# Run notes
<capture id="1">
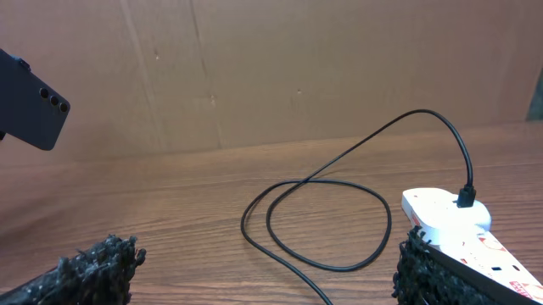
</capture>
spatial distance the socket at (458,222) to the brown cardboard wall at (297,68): 16 in.
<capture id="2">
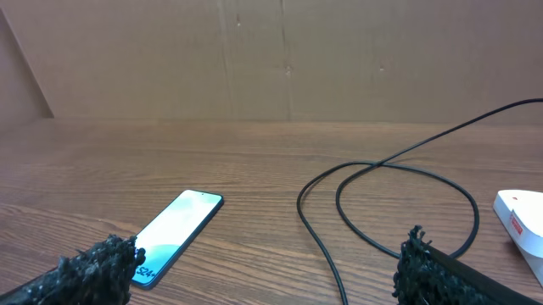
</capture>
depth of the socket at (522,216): 10 in.
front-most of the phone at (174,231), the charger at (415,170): The phone.
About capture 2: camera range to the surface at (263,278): 12 in.
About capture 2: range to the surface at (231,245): 13 in.
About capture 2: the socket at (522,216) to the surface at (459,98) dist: 13 in.
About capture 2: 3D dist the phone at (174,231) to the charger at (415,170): 14 in.
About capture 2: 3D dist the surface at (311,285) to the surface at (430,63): 18 in.
